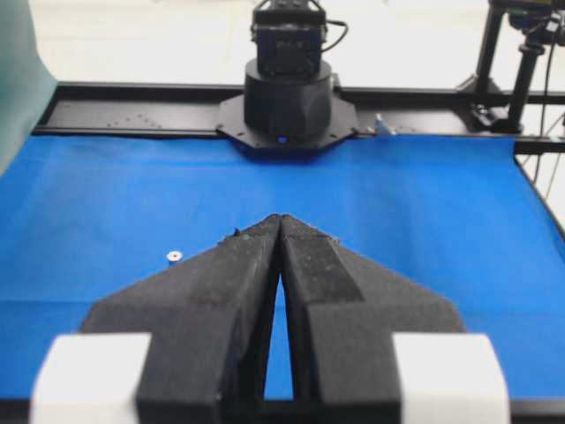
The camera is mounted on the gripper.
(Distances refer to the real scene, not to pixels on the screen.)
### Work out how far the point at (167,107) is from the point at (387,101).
Around 34.1 cm

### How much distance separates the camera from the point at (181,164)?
Around 72.4 cm

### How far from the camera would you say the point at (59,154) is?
Around 74.5 cm

